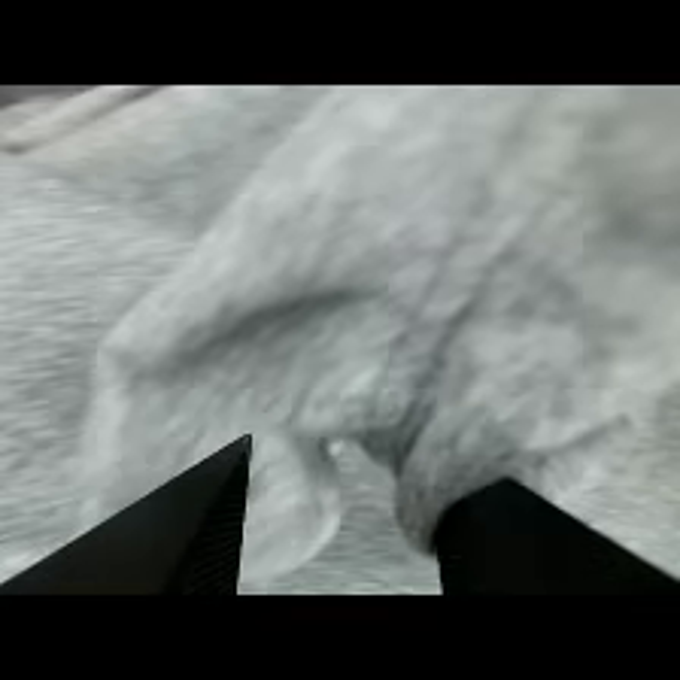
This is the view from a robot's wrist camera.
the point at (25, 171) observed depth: 23.1 cm
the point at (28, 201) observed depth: 23.2 cm
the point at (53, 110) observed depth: 22.8 cm
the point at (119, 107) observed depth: 22.6 cm
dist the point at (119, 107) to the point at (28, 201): 4.2 cm
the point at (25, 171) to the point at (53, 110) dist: 2.1 cm
